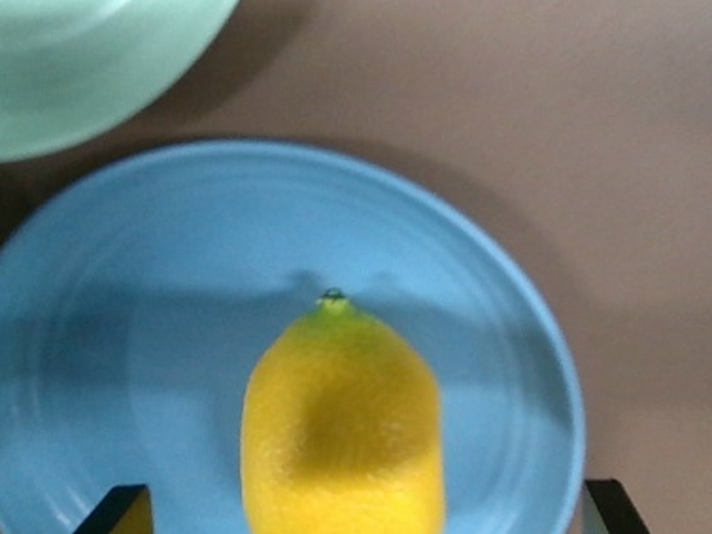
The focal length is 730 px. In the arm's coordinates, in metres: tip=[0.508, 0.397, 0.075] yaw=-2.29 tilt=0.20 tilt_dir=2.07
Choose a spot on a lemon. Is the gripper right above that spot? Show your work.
Lemon: pixel (344, 497)
Spot straight below the gripper: (378, 448)
Error right in the image: about -0.008 m
Error up in the image: about -0.011 m
Image right, in the arm's axes = (cos(yaw), sin(yaw)) = (cos(-2.29), sin(-2.29)) = (-0.659, -0.752)
Image up, in the arm's axes = (-sin(yaw), cos(yaw)) = (0.752, -0.659)
Move = error right * image right + error up * image up = -0.008 * (-0.659, -0.752) + (-0.011) * (0.752, -0.659) = (-0.003, 0.013) m
New position = tip + move = (0.508, 0.397) + (-0.003, 0.013) = (0.505, 0.410) m
Length of the move = sqrt((-0.003)^2 + 0.013^2) = 0.013 m
Lined up (within 0.02 m)? 0.013 < 0.02, so yes
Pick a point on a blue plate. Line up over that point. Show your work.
Blue plate: pixel (121, 321)
Spot straight below the gripper: (378, 448)
Error right in the image: about -0.086 m
Error up in the image: about 0.010 m
Image right, in the arm's axes = (cos(yaw), sin(yaw)) = (cos(-2.29), sin(-2.29)) = (-0.659, -0.752)
Image up, in the arm's axes = (-sin(yaw), cos(yaw)) = (0.752, -0.659)
Move = error right * image right + error up * image up = -0.086 * (-0.659, -0.752) + 0.010 * (0.752, -0.659) = (0.064, 0.058) m
New position = tip + move = (0.508, 0.397) + (0.064, 0.058) = (0.572, 0.455) m
Length of the move = sqrt(0.064^2 + 0.058^2) = 0.086 m
Lined up before the move (within 0.02 m)? 0.086 >= 0.02, so no
